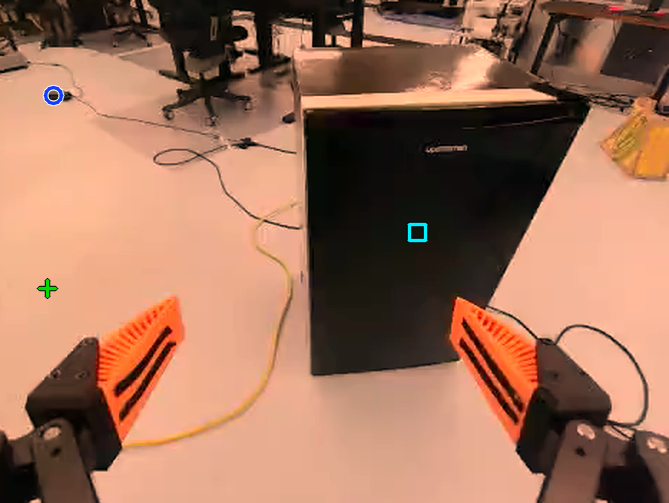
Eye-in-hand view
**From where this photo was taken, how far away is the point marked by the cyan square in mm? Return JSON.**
{"estimate_mm": 696}

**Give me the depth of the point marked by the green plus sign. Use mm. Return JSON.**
{"estimate_mm": 1231}

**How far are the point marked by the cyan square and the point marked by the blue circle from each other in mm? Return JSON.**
{"estimate_mm": 3425}

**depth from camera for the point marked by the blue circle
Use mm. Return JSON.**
{"estimate_mm": 2648}

